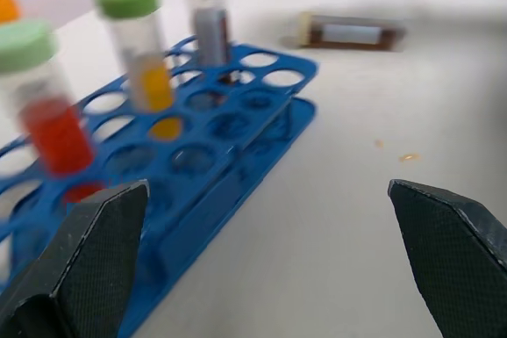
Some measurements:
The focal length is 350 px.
The width across the brown tube at 321,31 works out to 3.4cm.
Weighing the green cap at 11,46 against the brown tube at 321,31 for camera distance, the nearer is the green cap.
Tip to tip, the brown tube at 321,31 measures about 10.9cm.
